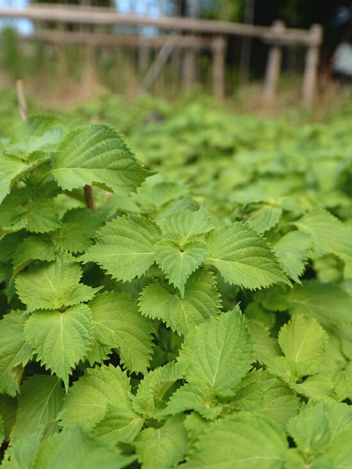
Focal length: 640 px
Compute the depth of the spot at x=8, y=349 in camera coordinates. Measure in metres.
0.739 metres
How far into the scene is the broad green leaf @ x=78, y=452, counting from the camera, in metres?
0.639 metres
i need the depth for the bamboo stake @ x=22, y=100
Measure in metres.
1.059 metres
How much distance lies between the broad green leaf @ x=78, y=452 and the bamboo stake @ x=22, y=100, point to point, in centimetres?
62.9 centimetres
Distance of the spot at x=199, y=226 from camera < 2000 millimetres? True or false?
True
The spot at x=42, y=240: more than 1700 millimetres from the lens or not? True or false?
False
